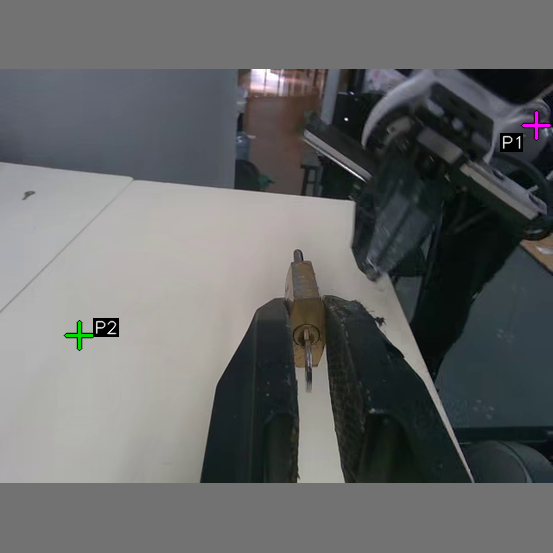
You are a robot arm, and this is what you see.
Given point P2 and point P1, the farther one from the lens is point P2.
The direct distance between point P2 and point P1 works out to 37.8cm.
